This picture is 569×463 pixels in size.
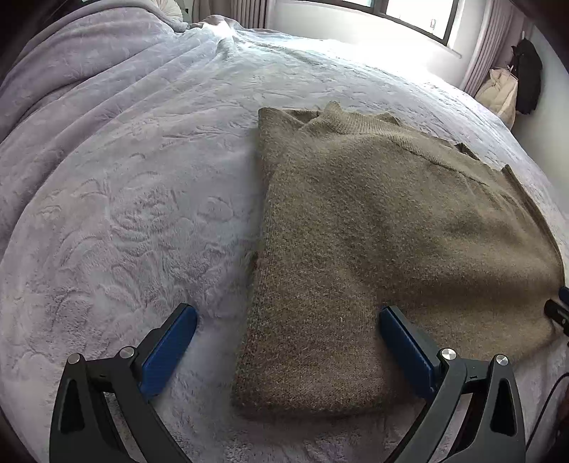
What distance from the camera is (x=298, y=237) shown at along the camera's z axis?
0.106 m

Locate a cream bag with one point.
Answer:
(500, 93)

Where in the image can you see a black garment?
(530, 76)

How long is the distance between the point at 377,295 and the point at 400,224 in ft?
0.158

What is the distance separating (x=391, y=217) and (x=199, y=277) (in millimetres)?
115

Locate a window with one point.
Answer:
(416, 14)

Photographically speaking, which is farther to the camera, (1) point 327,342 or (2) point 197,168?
(2) point 197,168

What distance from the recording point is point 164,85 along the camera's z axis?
0.282m

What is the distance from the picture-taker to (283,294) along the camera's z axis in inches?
3.66

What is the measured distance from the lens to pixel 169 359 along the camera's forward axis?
0.243ft

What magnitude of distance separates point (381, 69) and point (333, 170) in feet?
2.160

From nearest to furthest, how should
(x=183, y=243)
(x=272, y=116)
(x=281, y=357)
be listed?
(x=281, y=357) → (x=183, y=243) → (x=272, y=116)

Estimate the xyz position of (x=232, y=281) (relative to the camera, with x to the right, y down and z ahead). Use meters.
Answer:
(-0.026, 0.019, 0.107)

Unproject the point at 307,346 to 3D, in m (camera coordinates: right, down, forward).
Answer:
(0.009, 0.043, 0.085)

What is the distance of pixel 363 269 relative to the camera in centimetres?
10.8

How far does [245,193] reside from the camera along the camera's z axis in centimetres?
14.1

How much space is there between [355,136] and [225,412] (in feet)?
0.714

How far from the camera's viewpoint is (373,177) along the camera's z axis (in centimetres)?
14.2

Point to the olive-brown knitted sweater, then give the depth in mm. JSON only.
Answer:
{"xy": [384, 249], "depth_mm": 112}

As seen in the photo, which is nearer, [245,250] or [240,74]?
[245,250]

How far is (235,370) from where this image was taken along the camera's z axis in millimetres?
84
